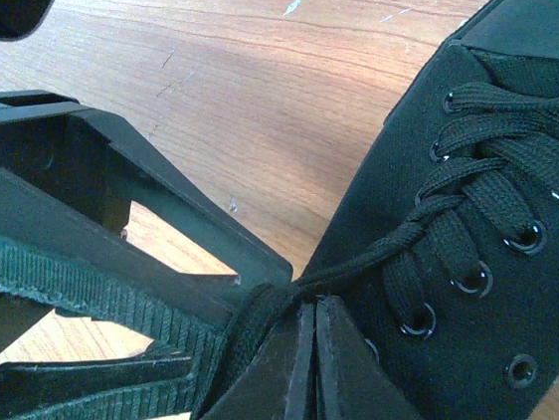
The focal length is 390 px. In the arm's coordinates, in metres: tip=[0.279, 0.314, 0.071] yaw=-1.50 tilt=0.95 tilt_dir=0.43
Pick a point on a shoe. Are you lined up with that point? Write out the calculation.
Shoe: pixel (471, 251)
Spot straight below the gripper: (314, 318)
Gap right in the image ≈ 0.037 m
Gap up in the image ≈ 0.015 m
Image right, in the arm's axes = (cos(yaw), sin(yaw)) = (cos(-1.50), sin(-1.50)) = (0.071, -0.997)
Image up, in the arm's axes = (-sin(yaw), cos(yaw)) = (0.997, 0.071)
Move = gap right · image right + gap up · image up = 0.037 · (0.071, -0.997) + 0.015 · (0.997, 0.071) = (0.018, -0.036) m
Goal = tip + move = (0.279, 0.314) + (0.018, -0.036) = (0.297, 0.278) m
Distance to move = √(0.018² + (-0.036)²) = 0.040 m
Lined up (within 0.02 m)? 0.040 ≥ 0.02, so no
